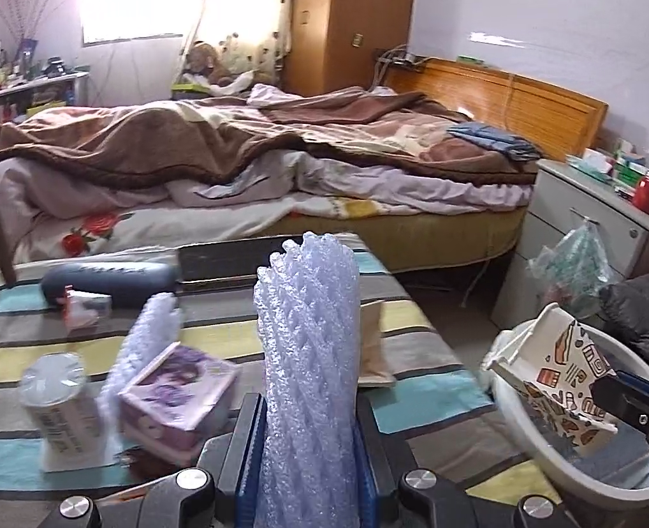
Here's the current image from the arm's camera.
the cup at 562,373 distance from lens (cm)	18.4
viewer distance to the tablet at 237,258 (cm)	42.0
the bed at 250,162 distance from the white can at 58,405 (cm)	76.2
depth at the bin at 568,468 (cm)	22.3
farther from camera (the nightstand at 594,232 vs the white can at 58,405)	nightstand
the spot at 231,48 camera depth (cm)	246.9
